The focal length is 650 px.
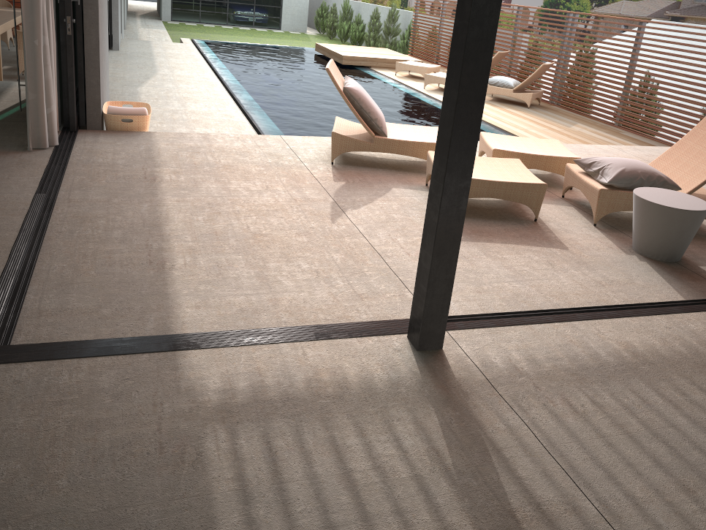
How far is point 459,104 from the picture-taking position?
245cm

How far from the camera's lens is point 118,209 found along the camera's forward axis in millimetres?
4112

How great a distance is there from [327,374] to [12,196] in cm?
265

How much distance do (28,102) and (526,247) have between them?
12.6 feet

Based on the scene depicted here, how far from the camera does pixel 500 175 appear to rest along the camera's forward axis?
4.82 m

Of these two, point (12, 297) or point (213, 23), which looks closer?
point (12, 297)

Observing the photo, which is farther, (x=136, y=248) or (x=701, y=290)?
(x=701, y=290)

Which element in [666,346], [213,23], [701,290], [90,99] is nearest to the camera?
[666,346]

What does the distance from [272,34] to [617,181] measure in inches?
1002

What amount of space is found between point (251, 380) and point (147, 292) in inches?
35.5

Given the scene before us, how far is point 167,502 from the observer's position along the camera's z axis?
197cm

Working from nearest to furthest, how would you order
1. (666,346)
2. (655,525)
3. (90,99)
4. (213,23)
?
1. (655,525)
2. (666,346)
3. (90,99)
4. (213,23)

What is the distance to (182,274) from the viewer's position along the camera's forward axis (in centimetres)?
337

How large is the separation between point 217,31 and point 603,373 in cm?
2632

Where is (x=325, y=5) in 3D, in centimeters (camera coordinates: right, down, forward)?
(-128, -1211, 2927)

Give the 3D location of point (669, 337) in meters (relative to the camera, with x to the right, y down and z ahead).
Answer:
(1.57, 0.36, 3.26)

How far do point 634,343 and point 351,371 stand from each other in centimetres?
145

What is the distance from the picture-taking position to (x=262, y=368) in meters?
2.65

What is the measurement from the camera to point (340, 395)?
2.54 m

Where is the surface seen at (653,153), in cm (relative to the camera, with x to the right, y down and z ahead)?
(353, -131, 751)

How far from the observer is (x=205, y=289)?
3251 mm

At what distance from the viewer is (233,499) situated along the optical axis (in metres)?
2.01

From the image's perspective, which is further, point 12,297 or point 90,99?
point 90,99
